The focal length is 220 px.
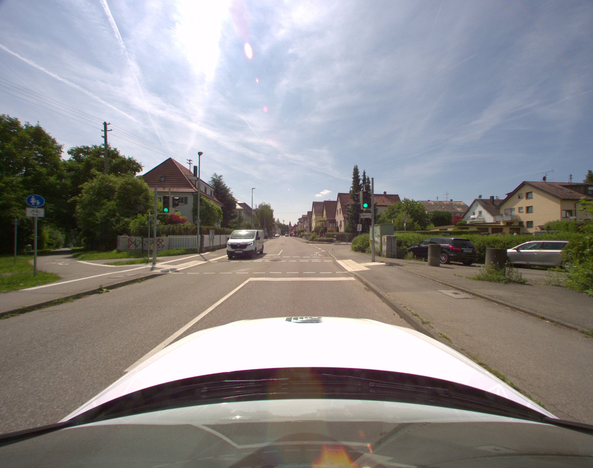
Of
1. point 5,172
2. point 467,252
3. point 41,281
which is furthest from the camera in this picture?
point 5,172

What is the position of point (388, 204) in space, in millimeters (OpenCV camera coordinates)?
(17055, -5458, 42951)

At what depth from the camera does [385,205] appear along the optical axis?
48.7m

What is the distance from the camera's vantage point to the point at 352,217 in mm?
37084

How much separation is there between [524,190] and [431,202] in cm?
3117

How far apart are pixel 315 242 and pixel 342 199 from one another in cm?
1668

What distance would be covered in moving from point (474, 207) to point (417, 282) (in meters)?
66.7

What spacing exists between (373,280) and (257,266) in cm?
659

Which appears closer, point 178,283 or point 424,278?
point 424,278

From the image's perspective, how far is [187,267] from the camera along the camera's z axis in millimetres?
11476

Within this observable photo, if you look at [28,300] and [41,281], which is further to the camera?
[41,281]

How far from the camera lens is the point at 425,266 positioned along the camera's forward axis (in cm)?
1009

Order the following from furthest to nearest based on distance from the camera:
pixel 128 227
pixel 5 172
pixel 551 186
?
pixel 551 186
pixel 5 172
pixel 128 227

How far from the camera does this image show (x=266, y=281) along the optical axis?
295 inches

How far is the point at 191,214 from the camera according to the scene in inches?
1201

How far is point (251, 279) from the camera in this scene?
8082 mm

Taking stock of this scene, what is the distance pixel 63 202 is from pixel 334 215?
5489cm

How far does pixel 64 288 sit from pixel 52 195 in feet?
109

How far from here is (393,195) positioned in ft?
173

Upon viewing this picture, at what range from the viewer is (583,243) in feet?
19.8

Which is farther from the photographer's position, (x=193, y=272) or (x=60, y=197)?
(x=60, y=197)

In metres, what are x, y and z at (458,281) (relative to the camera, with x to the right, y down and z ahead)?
(4.48, 1.36, 6.30)

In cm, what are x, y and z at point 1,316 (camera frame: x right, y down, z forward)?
(-581, 160, 430)
